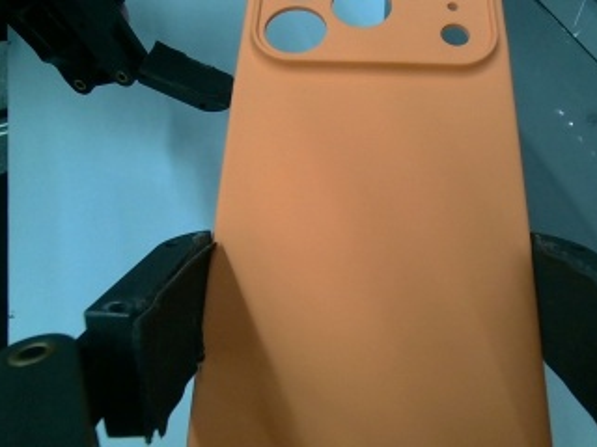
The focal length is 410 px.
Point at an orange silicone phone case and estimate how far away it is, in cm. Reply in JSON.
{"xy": [372, 330], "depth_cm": 7.8}
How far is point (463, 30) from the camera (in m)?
0.095
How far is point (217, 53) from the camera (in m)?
0.263
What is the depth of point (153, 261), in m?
0.074
